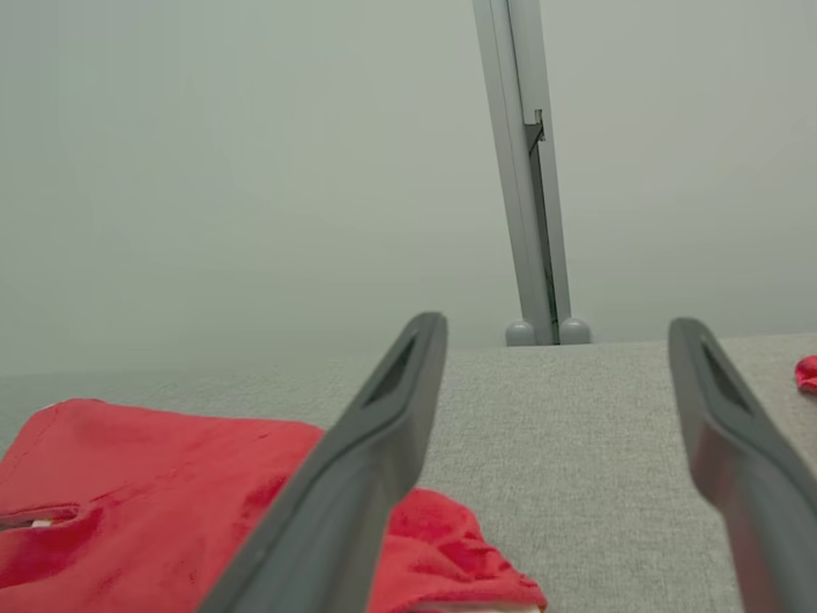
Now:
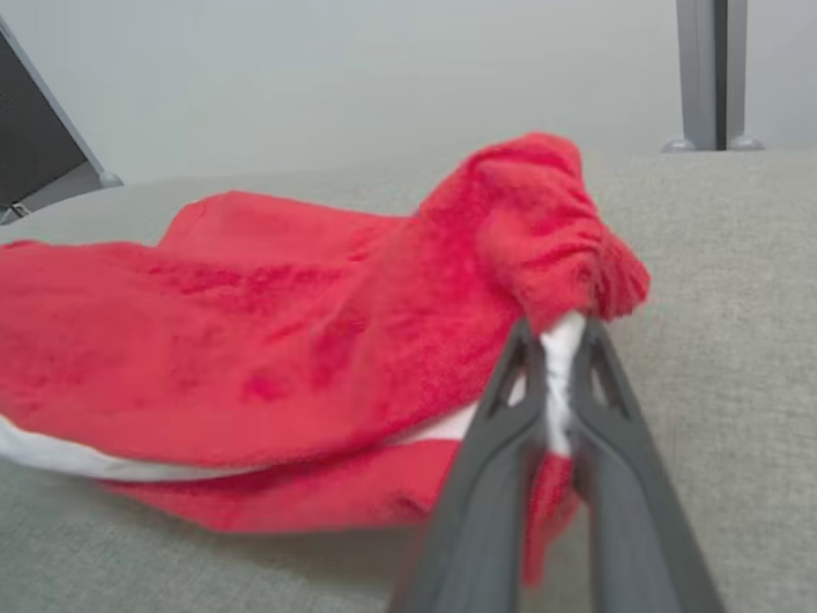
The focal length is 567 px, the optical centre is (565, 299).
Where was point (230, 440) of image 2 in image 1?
out of view
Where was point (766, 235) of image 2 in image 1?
[541, 427]
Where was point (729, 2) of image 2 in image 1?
[548, 219]
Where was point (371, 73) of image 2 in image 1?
[237, 267]
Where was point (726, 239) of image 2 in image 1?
[511, 432]
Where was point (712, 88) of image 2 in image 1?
[543, 281]
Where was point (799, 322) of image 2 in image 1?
[550, 499]
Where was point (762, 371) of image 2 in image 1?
[516, 542]
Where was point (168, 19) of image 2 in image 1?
[30, 214]
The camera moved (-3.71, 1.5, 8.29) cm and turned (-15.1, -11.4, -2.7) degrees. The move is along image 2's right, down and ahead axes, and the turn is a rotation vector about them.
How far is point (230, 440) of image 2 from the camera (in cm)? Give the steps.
Match in image 1: out of view, so can't triangulate
Depth ~ 15.9 cm
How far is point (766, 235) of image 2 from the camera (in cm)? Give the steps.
Match in image 1: (541, 427)
Lens distortion: small
Without the rotation = (541, 427) rotated by (15.1, 11.4, 2.7) degrees = (652, 277)
Parallax in x = 652 - 766 = -114 px
Pixels from centre = 652 - 565 = 87 px
Depth = (focal length * move right - pixels from centre * move ahead) / parallax = (567 * (-3.71) - 87 * 8.29) / (-114) = (-2103.57 - 721.23) / (-114) = -2824.8 / (-114) = 24.8 cm
